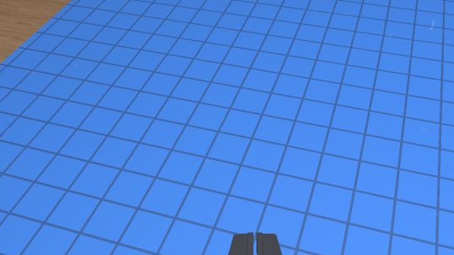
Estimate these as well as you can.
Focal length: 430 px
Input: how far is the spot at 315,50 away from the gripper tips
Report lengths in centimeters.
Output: 37.6
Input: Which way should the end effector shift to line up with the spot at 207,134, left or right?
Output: left
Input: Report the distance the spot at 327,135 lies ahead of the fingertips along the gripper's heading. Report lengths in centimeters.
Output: 26.2
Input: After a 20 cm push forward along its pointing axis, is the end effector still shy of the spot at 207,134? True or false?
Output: True.
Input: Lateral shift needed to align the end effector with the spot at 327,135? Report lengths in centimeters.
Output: right 6.4
